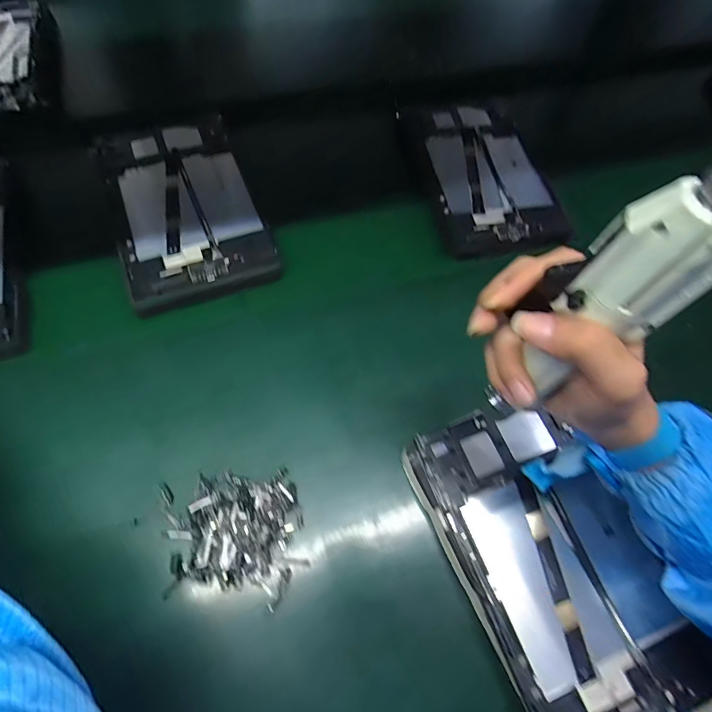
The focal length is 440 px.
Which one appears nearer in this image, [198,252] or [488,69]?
[198,252]

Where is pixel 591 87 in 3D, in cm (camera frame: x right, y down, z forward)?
(58.9, -67.2, 109.7)

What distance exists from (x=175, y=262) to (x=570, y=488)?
424 mm

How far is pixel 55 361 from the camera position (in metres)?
0.399

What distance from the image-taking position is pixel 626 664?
31.3 cm

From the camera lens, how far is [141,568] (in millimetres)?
336

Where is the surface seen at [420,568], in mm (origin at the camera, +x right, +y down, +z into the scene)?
(52, 172, 356)

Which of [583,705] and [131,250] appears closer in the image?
[583,705]

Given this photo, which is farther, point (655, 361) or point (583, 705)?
point (655, 361)

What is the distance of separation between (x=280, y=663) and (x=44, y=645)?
17.1 cm

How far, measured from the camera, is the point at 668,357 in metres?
0.502

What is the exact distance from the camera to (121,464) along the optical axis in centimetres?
37.7

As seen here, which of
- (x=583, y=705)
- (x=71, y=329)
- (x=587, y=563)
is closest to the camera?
(x=583, y=705)

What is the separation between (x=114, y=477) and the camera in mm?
370

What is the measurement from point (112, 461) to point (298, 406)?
0.165 meters

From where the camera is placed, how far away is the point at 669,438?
26.0cm

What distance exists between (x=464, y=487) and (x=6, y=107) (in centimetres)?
67.6

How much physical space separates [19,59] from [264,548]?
0.686 metres

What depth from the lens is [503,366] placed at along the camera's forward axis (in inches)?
9.93

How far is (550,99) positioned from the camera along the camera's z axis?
1271mm

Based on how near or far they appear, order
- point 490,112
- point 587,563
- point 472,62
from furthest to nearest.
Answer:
point 472,62
point 490,112
point 587,563

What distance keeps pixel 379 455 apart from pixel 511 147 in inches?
17.25

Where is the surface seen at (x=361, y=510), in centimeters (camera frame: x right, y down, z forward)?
(0.5, 13.1, 37.3)
